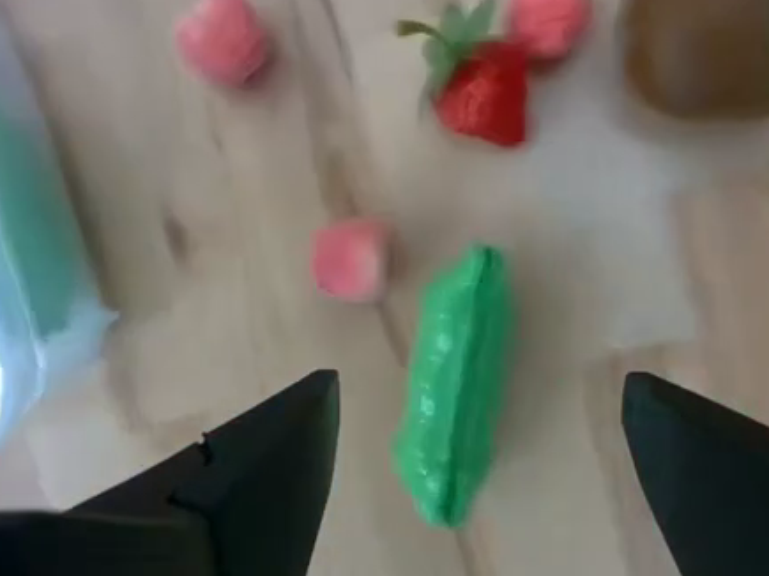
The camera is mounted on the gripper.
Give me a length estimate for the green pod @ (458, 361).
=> 9.5 cm
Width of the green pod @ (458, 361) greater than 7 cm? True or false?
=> false
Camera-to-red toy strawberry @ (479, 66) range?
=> 18.1 cm
